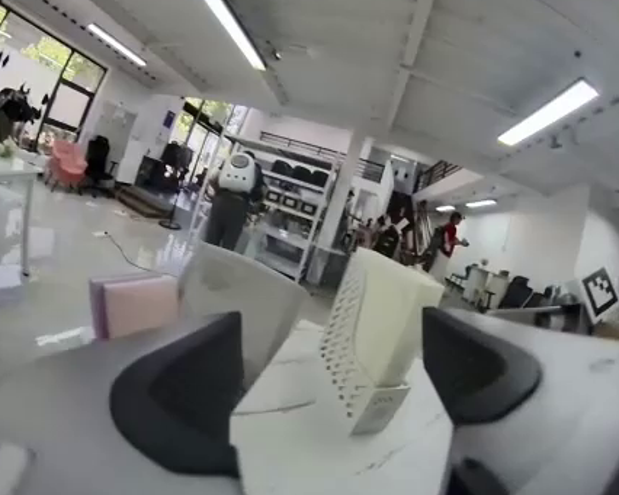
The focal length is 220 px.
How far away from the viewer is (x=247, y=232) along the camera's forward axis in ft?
8.056

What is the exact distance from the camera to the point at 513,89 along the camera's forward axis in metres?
1.259

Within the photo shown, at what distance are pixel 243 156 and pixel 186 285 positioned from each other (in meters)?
1.523

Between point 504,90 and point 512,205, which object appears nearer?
point 504,90

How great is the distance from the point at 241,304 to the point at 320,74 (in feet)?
9.864

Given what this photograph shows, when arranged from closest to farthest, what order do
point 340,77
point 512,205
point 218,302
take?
point 218,302, point 340,77, point 512,205

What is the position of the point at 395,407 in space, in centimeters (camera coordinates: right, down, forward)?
(15.6, 31.4, 36.8)

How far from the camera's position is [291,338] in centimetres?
66.8

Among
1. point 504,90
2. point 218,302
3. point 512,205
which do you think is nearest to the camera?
point 218,302

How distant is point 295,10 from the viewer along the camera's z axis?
1.362 metres

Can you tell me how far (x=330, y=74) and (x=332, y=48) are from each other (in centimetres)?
51.4

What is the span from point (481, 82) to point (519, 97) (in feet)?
1.514

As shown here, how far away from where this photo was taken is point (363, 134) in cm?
324.2

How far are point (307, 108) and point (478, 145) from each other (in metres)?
2.992

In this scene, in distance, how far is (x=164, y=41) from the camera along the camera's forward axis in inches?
87.02

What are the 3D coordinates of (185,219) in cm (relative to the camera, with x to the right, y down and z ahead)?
(-260.4, -50.7, 428.5)

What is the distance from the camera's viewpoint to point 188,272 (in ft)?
2.516

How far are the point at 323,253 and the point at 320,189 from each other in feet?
3.501

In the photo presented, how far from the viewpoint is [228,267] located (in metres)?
0.783

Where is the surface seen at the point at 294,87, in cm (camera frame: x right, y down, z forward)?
(-29.1, -253.1, 292.4)

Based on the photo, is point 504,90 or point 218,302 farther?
point 504,90

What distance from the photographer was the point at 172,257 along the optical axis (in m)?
2.617

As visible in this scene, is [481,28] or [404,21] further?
[404,21]
